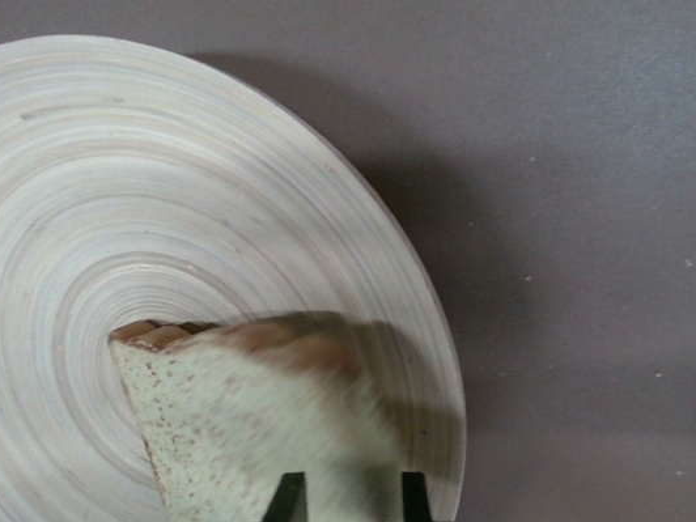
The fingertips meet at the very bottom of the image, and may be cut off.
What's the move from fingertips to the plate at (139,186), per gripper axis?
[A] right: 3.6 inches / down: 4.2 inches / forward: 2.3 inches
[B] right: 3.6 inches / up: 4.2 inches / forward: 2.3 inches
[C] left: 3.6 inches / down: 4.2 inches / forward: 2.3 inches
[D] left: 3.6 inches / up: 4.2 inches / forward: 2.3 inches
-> [D] left: 3.6 inches / up: 4.2 inches / forward: 2.3 inches
